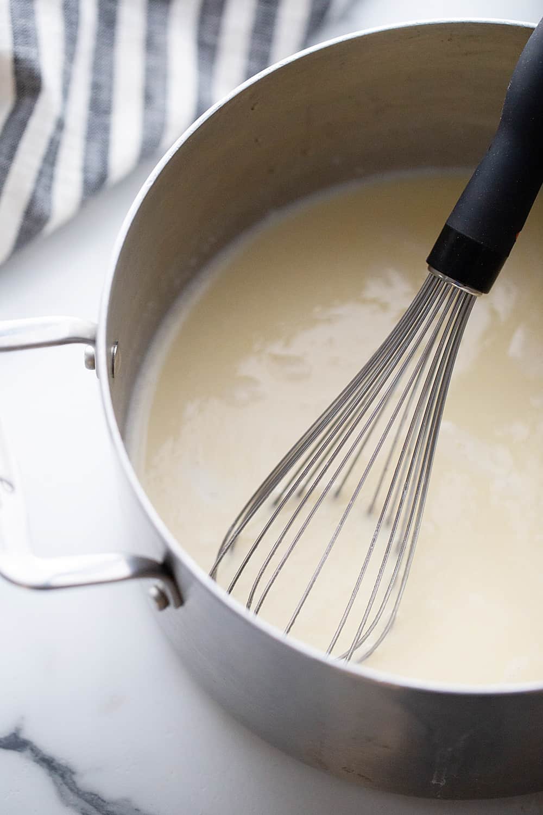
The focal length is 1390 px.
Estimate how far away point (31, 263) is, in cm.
53.3
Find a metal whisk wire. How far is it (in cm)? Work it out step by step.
Location: (341, 455)
Endpoints: (285, 631), (448, 282)
Span in pixels = √((448 − 285)² + (631 − 282)²) = 385 px
Real span ≈ 13.5 cm
Distance from the camera = focal length × real span ÷ span in pixels = 1390 × 13.5 ÷ 385 = 48.7 cm
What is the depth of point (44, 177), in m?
0.53
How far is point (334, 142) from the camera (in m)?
0.56
